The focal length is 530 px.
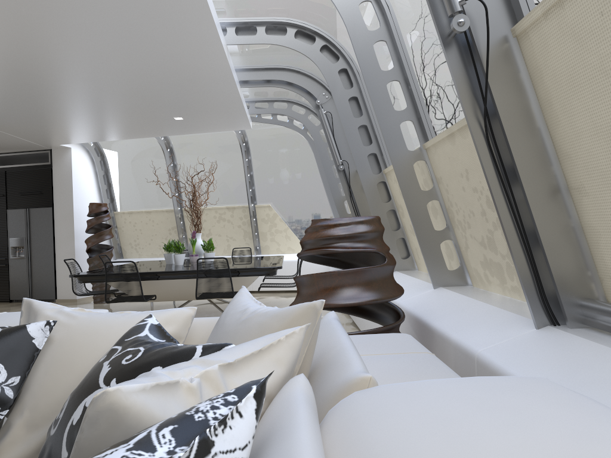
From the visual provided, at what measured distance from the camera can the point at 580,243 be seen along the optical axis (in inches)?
82.8

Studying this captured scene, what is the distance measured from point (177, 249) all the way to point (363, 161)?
3.28 meters

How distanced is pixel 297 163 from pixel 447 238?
259 inches

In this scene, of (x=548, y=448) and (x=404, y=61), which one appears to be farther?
(x=404, y=61)

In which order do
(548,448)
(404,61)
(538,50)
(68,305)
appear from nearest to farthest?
(548,448)
(538,50)
(404,61)
(68,305)

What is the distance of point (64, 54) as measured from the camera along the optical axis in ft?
16.2

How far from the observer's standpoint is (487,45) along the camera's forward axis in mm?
2046

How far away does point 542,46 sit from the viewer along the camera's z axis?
1918 millimetres

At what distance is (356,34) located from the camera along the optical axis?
3711mm

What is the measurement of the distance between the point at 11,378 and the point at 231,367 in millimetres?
912

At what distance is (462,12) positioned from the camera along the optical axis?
85.7 inches

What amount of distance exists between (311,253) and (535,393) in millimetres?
1987

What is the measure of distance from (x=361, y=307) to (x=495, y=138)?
59.8 inches

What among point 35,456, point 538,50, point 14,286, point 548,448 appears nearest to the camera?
point 548,448

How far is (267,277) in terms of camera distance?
8.25m

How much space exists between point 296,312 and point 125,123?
7.34m

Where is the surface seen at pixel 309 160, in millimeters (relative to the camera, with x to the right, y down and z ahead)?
(85, -1304, 10009)

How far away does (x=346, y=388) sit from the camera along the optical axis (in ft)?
3.69

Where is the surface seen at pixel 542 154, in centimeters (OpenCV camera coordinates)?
(94, -29, 210)

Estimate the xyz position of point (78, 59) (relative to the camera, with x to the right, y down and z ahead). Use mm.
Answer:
(-2195, -1635, 5115)

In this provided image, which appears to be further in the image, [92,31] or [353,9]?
[92,31]

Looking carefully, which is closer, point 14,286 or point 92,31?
point 92,31

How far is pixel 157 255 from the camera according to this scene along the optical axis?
439 inches
